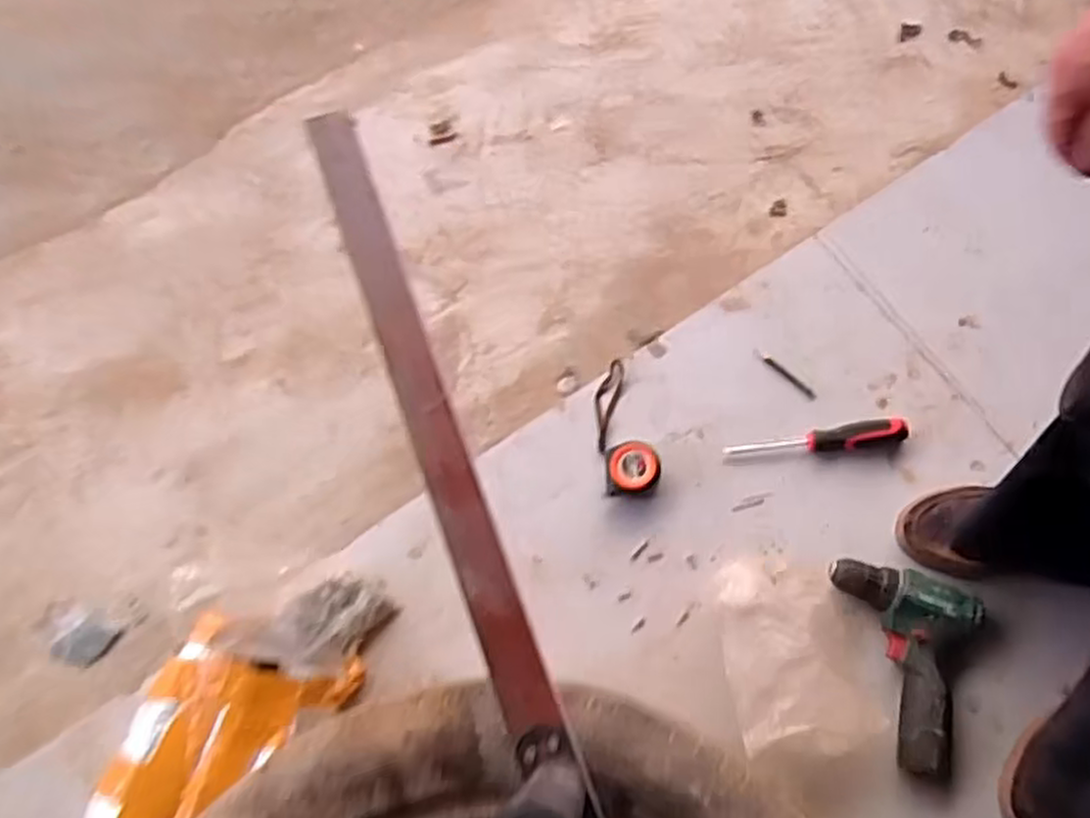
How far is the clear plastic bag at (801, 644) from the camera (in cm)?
80.2
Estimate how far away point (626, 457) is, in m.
0.882
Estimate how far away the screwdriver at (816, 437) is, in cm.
90.3
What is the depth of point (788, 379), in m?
0.938
